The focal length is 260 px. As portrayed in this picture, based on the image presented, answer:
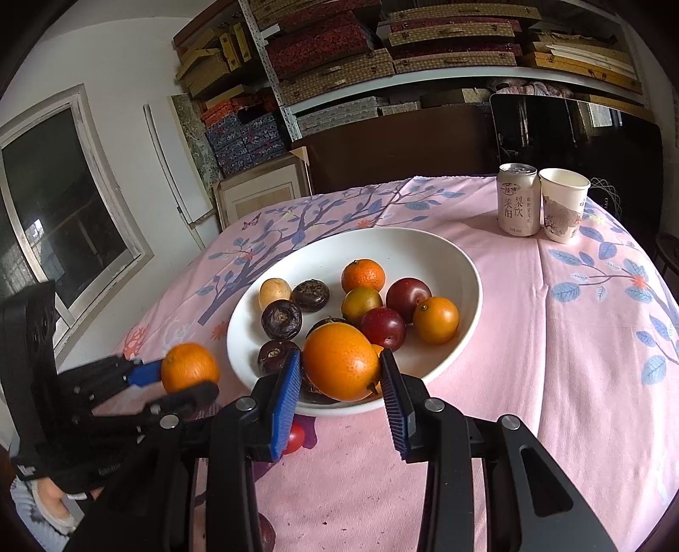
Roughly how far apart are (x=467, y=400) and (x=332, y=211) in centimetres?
44.3

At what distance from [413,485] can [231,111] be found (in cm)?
171.3

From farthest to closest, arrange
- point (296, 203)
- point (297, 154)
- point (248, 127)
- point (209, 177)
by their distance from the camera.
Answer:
1. point (209, 177)
2. point (248, 127)
3. point (297, 154)
4. point (296, 203)

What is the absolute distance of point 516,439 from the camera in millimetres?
53

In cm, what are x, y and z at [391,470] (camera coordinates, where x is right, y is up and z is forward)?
(3.4, -12.2, 14.4)

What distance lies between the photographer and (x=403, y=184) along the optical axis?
0.510 meters

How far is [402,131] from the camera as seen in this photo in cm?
93.7

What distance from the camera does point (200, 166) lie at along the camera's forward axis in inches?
51.47

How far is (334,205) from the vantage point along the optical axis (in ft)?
1.756

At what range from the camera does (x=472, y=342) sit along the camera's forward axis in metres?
0.203

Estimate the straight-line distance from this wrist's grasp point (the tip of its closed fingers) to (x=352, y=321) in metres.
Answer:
0.102

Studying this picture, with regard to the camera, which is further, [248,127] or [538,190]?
[248,127]

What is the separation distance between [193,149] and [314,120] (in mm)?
778

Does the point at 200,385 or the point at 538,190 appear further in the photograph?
the point at 538,190

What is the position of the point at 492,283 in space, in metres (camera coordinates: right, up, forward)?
(0.159, 0.006, 0.244)

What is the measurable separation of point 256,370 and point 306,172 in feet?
3.650

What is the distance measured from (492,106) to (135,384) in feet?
3.835

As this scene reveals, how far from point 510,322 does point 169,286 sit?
59.3cm

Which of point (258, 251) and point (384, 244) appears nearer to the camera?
point (384, 244)

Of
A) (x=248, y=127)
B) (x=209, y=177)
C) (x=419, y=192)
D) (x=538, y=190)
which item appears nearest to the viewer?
(x=538, y=190)

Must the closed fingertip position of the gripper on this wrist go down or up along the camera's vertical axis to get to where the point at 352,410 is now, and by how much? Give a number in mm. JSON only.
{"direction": "down", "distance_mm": 39}

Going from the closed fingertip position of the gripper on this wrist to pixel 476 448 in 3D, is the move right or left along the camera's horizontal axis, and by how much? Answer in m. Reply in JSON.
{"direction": "right", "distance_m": 0.039}

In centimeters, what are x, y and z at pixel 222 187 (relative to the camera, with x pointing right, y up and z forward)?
(-70.2, 60.4, 135.0)

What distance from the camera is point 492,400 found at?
156 millimetres

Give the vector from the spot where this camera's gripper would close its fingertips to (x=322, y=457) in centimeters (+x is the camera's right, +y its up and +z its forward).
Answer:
(-1.5, -8.8, 3.6)

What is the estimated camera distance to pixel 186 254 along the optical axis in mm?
1309

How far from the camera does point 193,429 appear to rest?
0.212 ft
